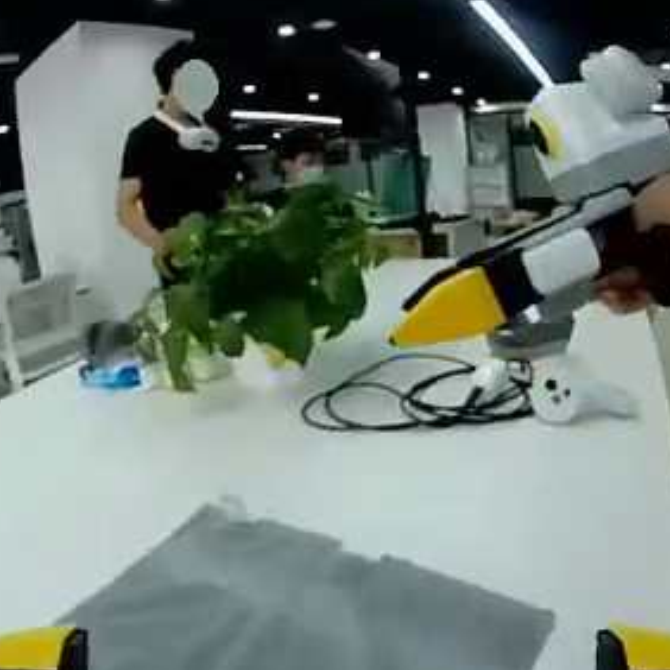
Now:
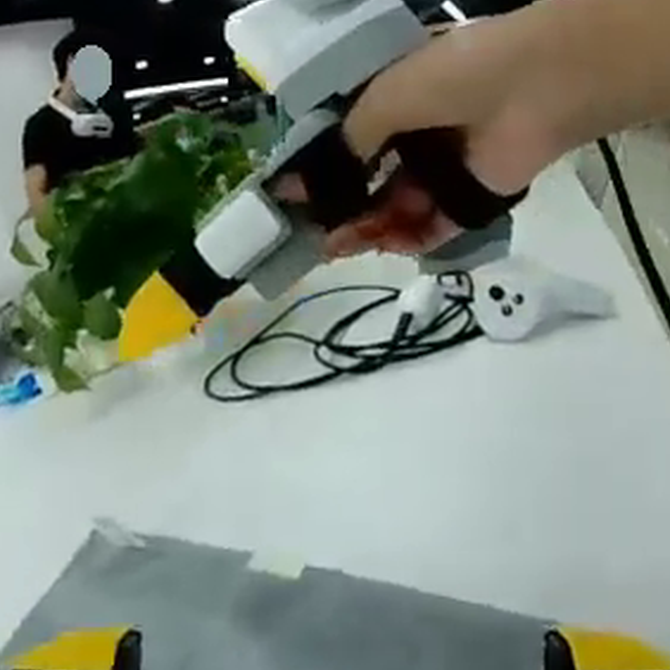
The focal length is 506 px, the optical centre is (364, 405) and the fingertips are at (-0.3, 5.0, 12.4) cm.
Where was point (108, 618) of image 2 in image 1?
[211, 575]
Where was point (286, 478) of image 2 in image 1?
[372, 494]
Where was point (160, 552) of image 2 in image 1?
[263, 531]
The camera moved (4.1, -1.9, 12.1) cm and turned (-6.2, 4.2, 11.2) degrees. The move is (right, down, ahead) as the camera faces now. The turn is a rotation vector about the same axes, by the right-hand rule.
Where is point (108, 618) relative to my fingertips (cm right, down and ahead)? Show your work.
Same point in image 1: (211, 575)
Lens distortion: too large to triangulate
Depth by eye ≈ 27.9 cm
Right of the camera ≈ -16.8 cm
Down from the camera ≈ 14.0 cm
Offset = (right, down, depth) - fingertips = (-16.8, 14.0, 27.9) - (-0.3, 5.0, 12.4) = (-16.5, 9.0, 15.5) cm
Would closing now pinch that exact spot? no
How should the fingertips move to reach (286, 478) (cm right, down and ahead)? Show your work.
Same point in image 1: (372, 494)
Lens distortion: small
Corrected for the turn = (372, 494) rotated by (6.2, -4.2, -11.2) degrees = (347, 439)
Disparity in x = 347 - 286 = 61 px
Pixels from centre = 347 - 364 = -17 px
Depth = (focal length · move right - pixels from centre · move ahead) / disparity = (506 · 4.1 - (-17) · 12.1) / 61 = (2074.6 - (-205.7)) / 61 = 2280.3 / 61 = 37.4 cm
Right of the camera ≈ -5.9 cm
Down from the camera ≈ 5.5 cm
Offset = (right, down, depth) - fingertips = (-5.9, 5.5, 37.4) - (-0.3, 5.0, 12.4) = (-5.6, 0.5, 25.0) cm
Would closing now pinch that exact spot? no
